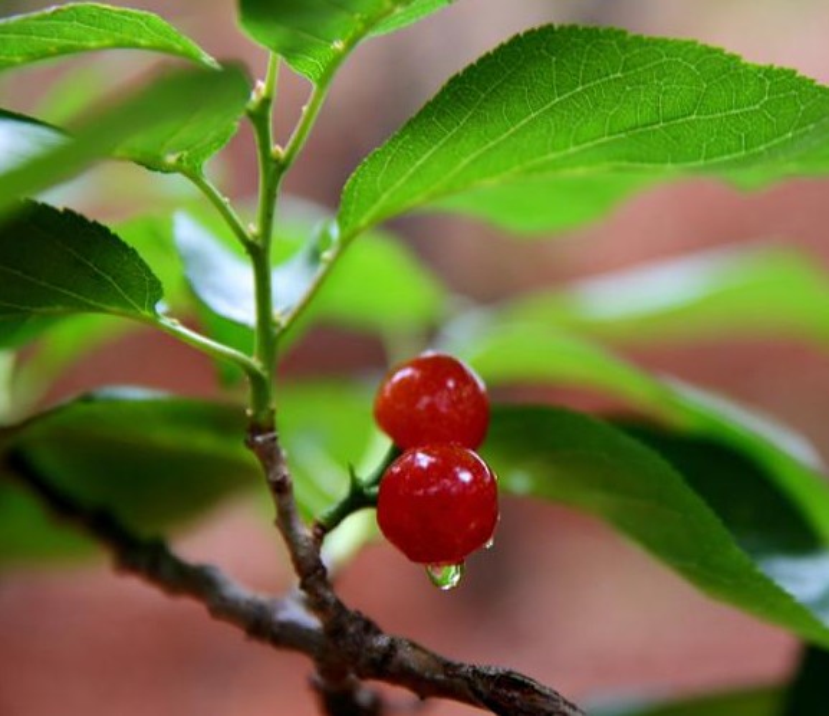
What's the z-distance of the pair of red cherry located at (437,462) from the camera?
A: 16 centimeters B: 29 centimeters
A
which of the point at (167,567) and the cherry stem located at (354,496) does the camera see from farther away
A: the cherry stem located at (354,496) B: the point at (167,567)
B
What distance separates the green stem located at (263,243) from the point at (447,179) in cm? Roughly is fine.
2 centimeters
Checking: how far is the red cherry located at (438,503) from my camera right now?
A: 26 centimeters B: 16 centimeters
B
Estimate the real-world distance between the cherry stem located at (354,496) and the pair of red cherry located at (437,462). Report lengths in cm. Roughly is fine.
1 centimeter
